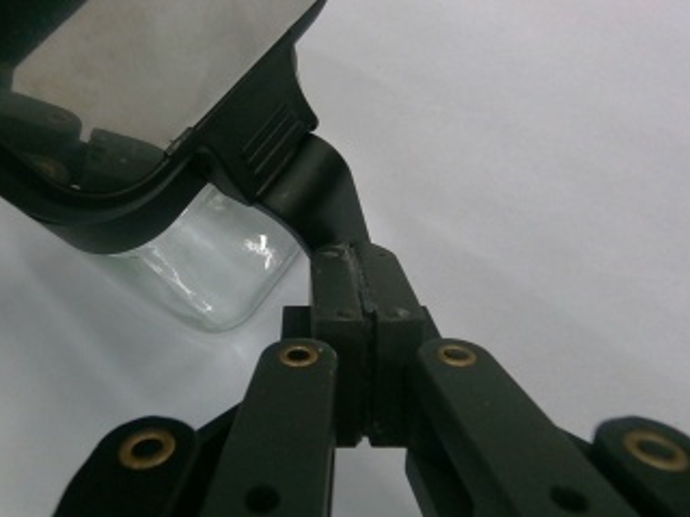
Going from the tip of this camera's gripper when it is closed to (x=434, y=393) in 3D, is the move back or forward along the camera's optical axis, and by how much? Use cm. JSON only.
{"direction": "back", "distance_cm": 5.1}

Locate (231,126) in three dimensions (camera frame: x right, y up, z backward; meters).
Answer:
(-0.021, 0.025, -0.086)

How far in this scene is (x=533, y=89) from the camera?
0.610 feet

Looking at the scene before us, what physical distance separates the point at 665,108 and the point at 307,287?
0.142 metres

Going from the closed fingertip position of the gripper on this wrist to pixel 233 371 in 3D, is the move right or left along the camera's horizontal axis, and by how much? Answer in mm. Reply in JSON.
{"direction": "left", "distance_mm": 37}

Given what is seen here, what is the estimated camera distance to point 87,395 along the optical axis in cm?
15.4

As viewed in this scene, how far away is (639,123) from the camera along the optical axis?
0.566 ft

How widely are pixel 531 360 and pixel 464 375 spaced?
8.8 centimetres

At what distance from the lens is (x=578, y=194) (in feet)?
0.536

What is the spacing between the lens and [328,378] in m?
0.062

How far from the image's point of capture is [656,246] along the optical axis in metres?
0.152

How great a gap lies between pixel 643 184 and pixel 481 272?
6.2 centimetres

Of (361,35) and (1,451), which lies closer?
(1,451)

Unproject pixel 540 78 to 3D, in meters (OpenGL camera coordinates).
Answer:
(0.075, 0.070, -0.188)

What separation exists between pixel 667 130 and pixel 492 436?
0.163m

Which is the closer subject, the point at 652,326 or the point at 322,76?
the point at 652,326

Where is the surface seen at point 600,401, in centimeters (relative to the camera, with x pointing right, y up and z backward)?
(7.0, -4.0, -13.4)

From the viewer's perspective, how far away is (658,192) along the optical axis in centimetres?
16.0

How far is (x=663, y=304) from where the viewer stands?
0.144 meters

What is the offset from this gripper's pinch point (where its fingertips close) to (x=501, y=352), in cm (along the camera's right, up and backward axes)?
(4.6, -2.0, -3.1)

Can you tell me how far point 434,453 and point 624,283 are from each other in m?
0.109

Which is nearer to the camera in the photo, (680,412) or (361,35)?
(680,412)

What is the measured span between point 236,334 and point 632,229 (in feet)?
0.438

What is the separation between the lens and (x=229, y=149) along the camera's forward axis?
0.288ft

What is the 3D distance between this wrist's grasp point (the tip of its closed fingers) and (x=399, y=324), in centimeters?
4.0

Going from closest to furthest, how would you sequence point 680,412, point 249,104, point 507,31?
point 249,104
point 680,412
point 507,31

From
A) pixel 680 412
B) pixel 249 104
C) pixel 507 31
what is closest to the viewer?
pixel 249 104
